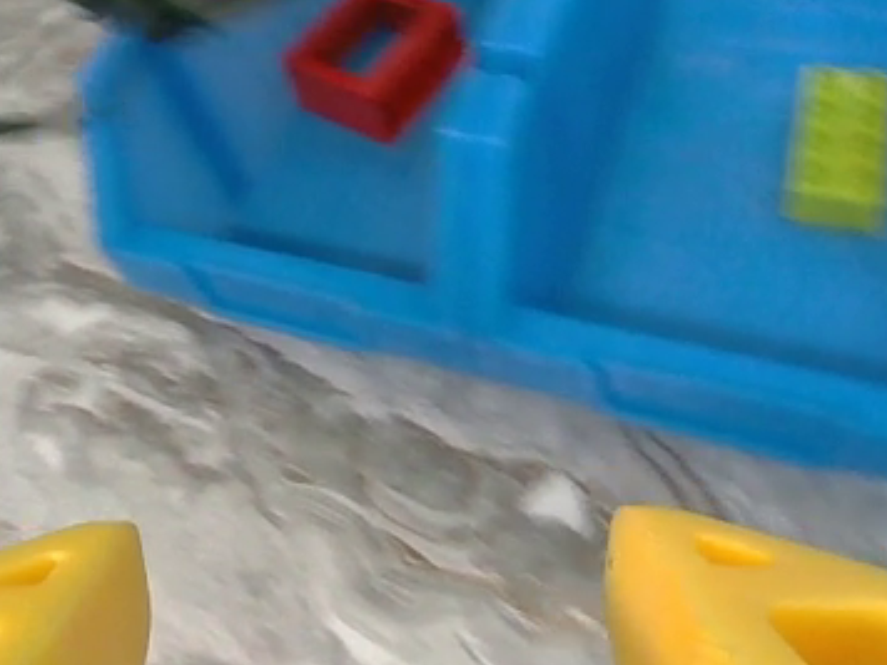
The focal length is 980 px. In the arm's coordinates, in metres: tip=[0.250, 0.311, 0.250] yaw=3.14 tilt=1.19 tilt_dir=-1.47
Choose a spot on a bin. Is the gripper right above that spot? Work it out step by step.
Bin: pixel (561, 344)
Where the gripper would land: below the image
Offset right in the image ≈ 0.016 m
Offset up in the image ≈ 0.129 m
Image right, in the arm's axes = (cos(yaw), sin(yaw)) = (cos(3.14), sin(3.14)) = (-1.000, 0.002)
Image up, in the arm's axes = (-sin(yaw), cos(yaw)) = (-0.002, -1.000)
Move = offset right × image right + offset up × image up = 0.016 × (-1.000, 0.002) + 0.129 × (-0.002, -1.000) = (-0.016, -0.129) m
Target = tip + move = (0.250, 0.311) + (-0.016, -0.129) = (0.234, 0.182) m
Length of the move = √((-0.016)² + (-0.129)²) = 0.130 m
Lined up (within 0.02 m)? 0.130 ≥ 0.02, so no
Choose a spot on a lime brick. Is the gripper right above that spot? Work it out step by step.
Lime brick: pixel (840, 145)
Where the gripper would land: below the image
Offset right in the image ≈ 0.128 m
Offset up in the image ≈ 0.215 m
Image right, in the arm's axes = (cos(yaw), sin(yaw)) = (cos(3.14), sin(3.14)) = (-1.000, 0.002)
Image up, in the arm's axes = (-sin(yaw), cos(yaw)) = (-0.002, -1.000)
Move = offset right × image right + offset up × image up = 0.128 × (-1.000, 0.002) + 0.215 × (-0.002, -1.000) = (-0.128, -0.215) m
Target = tip + move = (0.250, 0.311) + (-0.128, -0.215) = (0.122, 0.096) m
Length of the move = √((-0.128)² + (-0.215)²) = 0.250 m
Lined up (within 0.02 m)? 0.250 ≥ 0.02, so no
